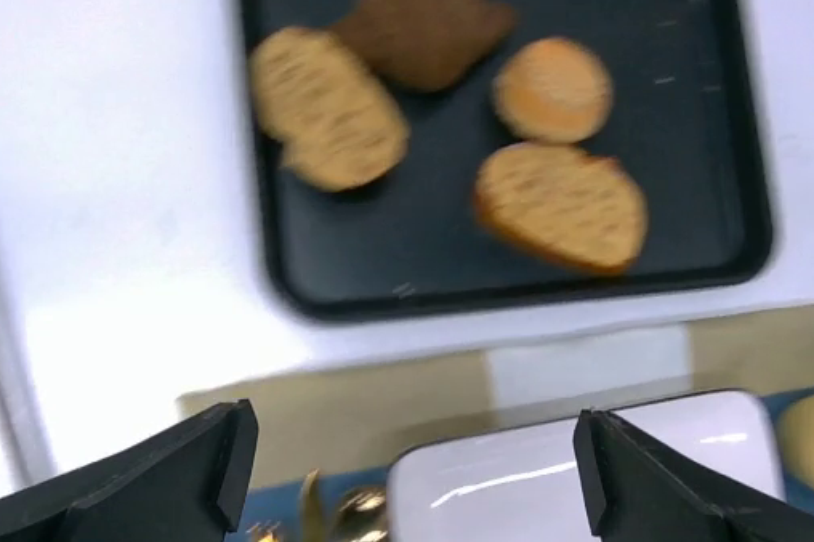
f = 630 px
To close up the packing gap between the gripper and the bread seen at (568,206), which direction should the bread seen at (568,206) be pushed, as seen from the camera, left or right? Left
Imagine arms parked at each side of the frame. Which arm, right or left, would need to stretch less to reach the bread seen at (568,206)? Right
